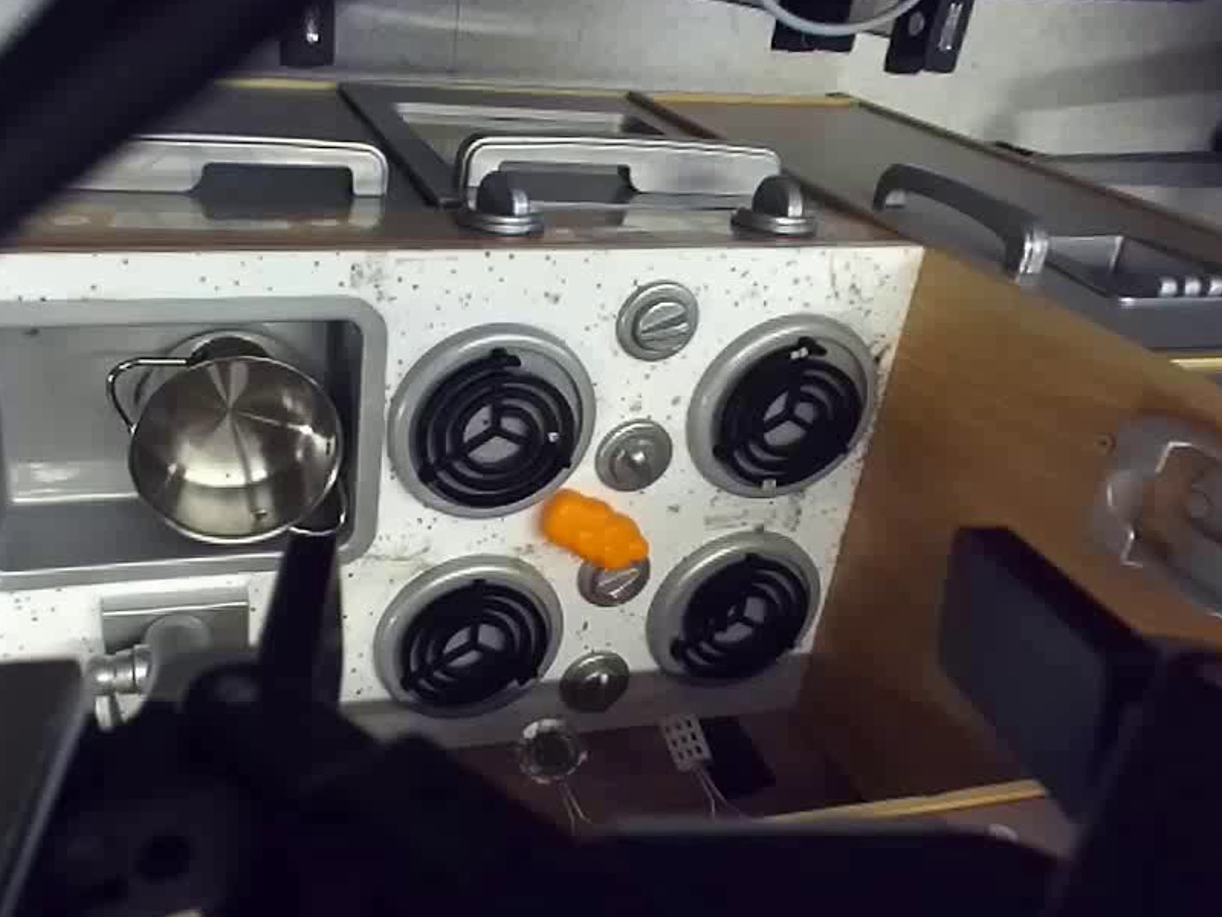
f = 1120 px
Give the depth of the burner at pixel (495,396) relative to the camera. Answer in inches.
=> The camera is 26.8 inches from the burner at pixel (495,396).
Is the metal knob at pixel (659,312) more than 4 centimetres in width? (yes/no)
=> yes
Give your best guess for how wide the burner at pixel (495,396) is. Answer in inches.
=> Probably around 4.9 inches.
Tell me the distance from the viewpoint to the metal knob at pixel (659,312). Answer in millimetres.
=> About 687 millimetres.
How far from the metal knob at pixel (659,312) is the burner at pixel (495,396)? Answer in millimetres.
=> They're about 113 millimetres apart.
